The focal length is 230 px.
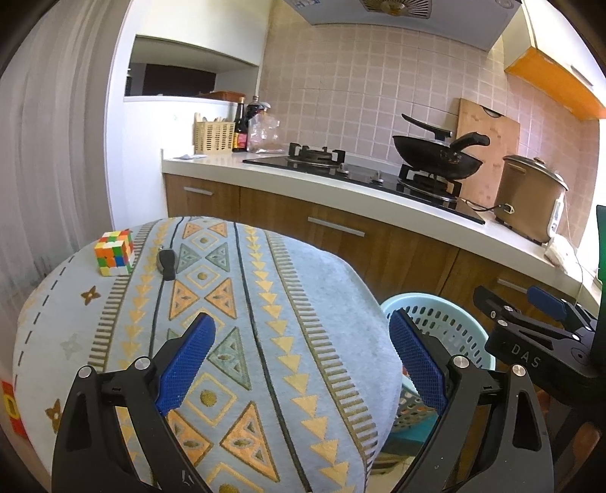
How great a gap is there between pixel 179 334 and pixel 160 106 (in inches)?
32.44

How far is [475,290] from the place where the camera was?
153mm

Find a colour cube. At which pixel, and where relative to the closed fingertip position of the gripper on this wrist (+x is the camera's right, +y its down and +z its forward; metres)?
[113,252], offset (-0.295, -0.032, 0.144)

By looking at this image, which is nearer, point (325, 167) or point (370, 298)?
point (370, 298)

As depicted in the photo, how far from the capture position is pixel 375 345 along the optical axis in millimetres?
279

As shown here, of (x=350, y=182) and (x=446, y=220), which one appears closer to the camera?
(x=446, y=220)

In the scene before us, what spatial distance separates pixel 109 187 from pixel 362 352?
33.34 inches

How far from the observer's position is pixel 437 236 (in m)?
0.45

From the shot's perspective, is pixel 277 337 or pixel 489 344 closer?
pixel 489 344

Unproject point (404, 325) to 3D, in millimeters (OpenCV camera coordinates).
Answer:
(46, 34, 96)

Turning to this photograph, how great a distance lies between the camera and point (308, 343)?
0.27 meters

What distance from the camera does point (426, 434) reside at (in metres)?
0.37

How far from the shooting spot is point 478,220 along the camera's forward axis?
0.46m

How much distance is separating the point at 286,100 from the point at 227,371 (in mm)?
1213

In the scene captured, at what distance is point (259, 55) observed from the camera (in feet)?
3.03

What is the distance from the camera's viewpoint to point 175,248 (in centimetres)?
38.7

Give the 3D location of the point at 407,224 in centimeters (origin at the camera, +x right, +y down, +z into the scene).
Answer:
(22.6, -5.8, 47.0)

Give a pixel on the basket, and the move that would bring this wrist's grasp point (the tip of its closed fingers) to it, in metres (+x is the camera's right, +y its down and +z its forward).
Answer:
(454,326), offset (0.346, 0.138, 0.304)

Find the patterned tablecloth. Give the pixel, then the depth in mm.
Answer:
[235,303], 306 mm

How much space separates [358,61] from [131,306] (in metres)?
1.21
